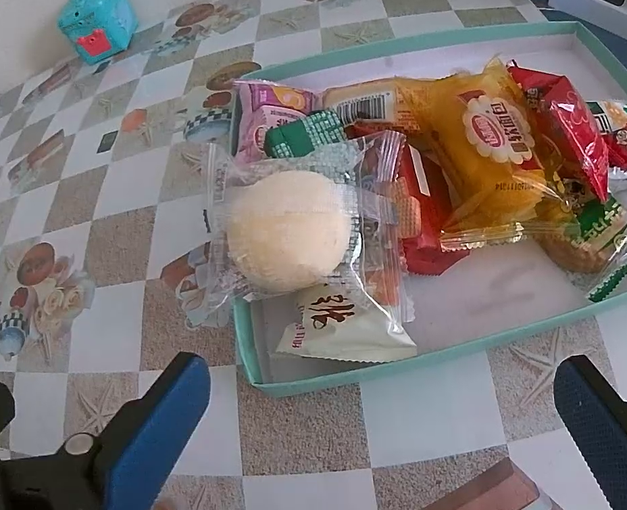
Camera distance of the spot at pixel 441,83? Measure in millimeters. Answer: 201 millimeters
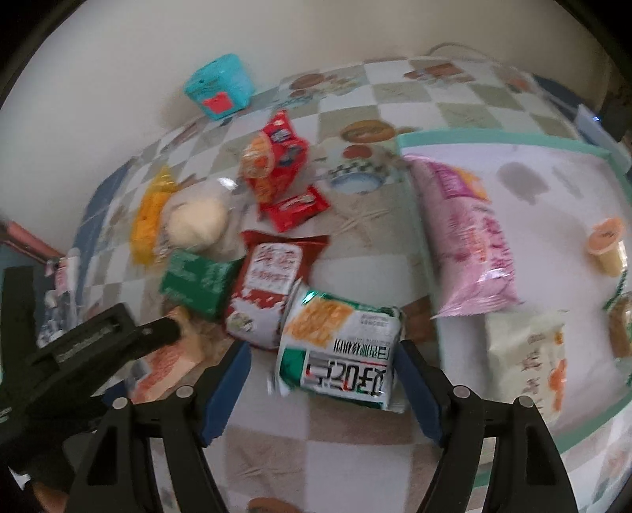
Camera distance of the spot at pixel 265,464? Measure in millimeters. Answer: 130 millimeters
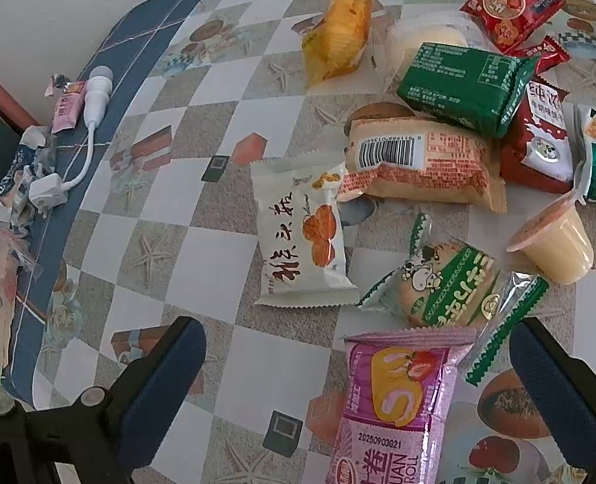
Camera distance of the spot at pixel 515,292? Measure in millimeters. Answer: 151 millimeters
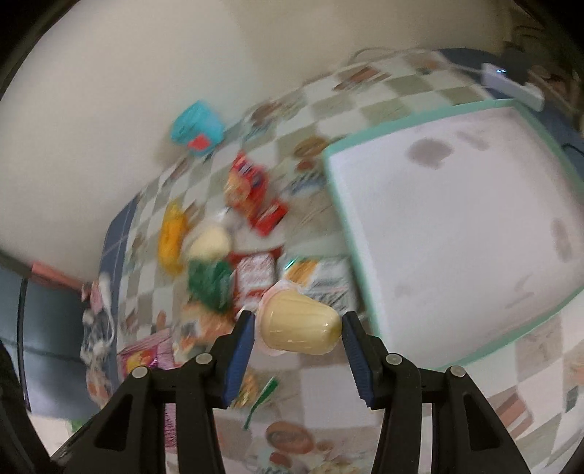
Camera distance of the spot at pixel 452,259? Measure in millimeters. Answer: 159 millimeters
